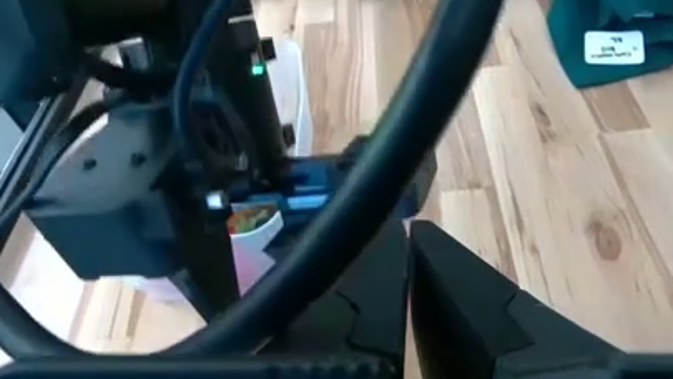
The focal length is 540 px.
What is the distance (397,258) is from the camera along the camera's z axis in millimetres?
86

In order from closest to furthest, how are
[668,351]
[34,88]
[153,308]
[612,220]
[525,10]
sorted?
[34,88] < [668,351] < [612,220] < [153,308] < [525,10]

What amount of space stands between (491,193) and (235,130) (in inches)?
10.56

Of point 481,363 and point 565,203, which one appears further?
point 565,203

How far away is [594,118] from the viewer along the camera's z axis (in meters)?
0.438

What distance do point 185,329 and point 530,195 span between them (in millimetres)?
271

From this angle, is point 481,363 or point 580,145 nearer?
point 481,363

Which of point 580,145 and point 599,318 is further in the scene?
point 580,145

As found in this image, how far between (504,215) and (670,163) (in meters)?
0.136

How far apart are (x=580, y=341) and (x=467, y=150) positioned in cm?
39.5

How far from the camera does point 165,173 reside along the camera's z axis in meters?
0.180

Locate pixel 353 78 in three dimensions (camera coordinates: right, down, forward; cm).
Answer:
(1.7, -11.1, 53.4)

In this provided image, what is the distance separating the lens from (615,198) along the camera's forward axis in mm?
387

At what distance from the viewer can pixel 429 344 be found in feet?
0.289

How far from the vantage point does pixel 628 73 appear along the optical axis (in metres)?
0.463

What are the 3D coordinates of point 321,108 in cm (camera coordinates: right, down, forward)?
(-1.4, -7.8, 51.4)

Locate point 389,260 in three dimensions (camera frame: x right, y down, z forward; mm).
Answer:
(8, 11, 85)

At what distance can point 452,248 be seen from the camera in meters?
0.090

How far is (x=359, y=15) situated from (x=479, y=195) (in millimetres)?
290

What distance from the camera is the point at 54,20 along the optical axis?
0.462 ft

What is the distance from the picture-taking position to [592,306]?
1.117 ft

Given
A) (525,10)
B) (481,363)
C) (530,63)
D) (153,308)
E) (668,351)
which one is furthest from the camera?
(525,10)

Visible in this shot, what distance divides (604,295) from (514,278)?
0.187ft
